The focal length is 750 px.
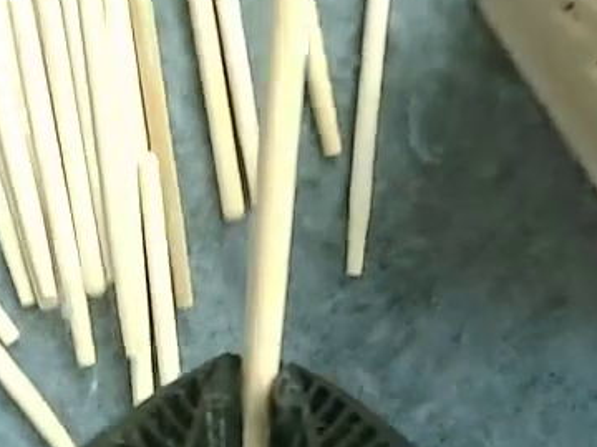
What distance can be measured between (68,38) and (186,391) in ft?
0.350

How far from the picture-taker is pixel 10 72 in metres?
0.187

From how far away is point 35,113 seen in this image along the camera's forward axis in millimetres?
187

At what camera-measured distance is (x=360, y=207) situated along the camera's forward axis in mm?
197

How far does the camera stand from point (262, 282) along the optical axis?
119 mm

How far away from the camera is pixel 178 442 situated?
106 mm

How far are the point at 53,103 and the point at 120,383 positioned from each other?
75 mm

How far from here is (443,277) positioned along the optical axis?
0.203 m

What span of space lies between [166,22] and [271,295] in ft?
0.333

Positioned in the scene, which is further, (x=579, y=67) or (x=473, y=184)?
(x=473, y=184)

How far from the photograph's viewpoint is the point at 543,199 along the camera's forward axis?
20.3 cm

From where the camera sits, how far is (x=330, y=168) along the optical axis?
0.654 feet

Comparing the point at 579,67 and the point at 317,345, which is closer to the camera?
the point at 579,67

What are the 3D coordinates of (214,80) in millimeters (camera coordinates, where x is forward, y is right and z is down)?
(191, -21, -37)

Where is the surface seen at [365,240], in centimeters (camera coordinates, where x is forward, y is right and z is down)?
(20.0, 1.8, 0.5)

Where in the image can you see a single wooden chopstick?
(281,91)

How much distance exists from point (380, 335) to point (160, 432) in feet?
0.346
